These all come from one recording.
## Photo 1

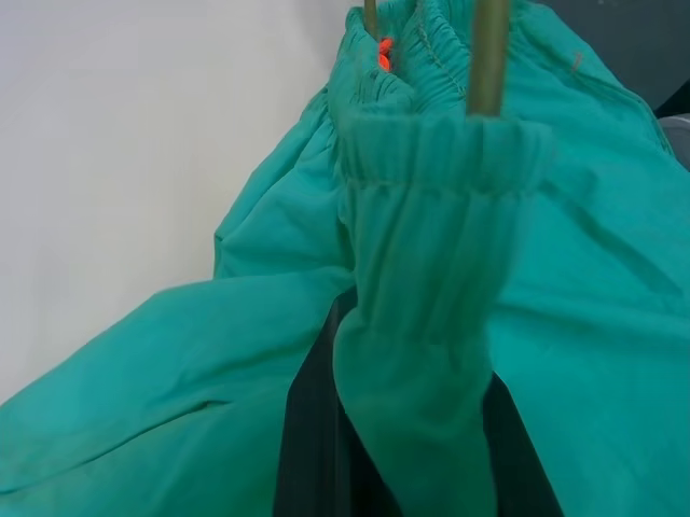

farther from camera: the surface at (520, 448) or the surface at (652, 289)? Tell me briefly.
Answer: The surface at (652, 289), I'd say.
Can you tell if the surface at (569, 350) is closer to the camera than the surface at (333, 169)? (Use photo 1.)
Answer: yes
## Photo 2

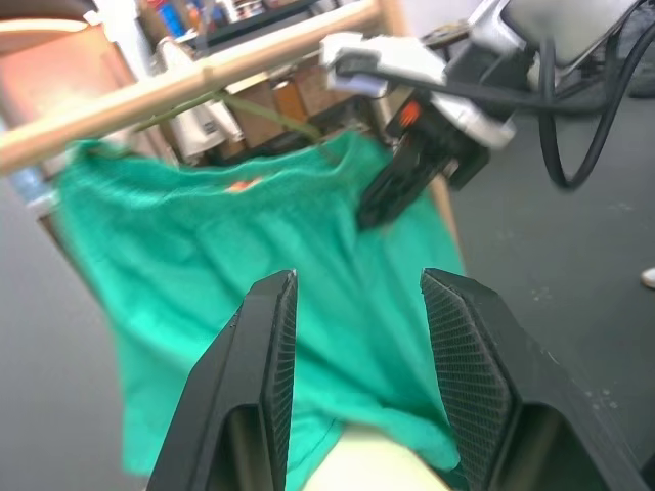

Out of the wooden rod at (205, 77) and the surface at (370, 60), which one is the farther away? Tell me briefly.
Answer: The farther one is the wooden rod at (205, 77).
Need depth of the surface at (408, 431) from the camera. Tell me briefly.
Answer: Its depth is about 31.0 centimetres.
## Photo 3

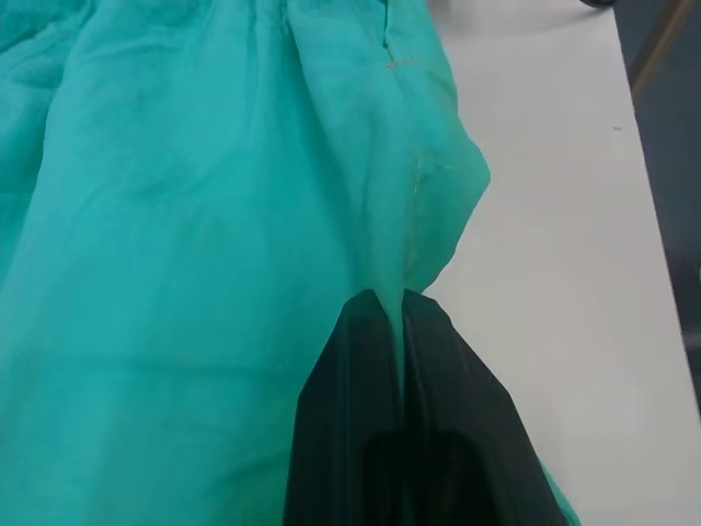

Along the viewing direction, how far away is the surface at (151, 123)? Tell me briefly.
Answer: Maybe 15.6 centimetres.
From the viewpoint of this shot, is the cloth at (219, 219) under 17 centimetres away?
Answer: yes
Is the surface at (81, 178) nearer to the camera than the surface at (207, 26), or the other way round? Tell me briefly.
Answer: That's the surface at (81, 178).
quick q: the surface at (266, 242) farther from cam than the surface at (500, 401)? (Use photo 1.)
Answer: yes
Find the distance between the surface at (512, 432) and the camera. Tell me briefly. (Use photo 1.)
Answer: Somewhere near 6.2 centimetres.
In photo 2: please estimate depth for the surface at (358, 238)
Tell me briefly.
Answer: The camera is 30.2 centimetres from the surface at (358, 238).
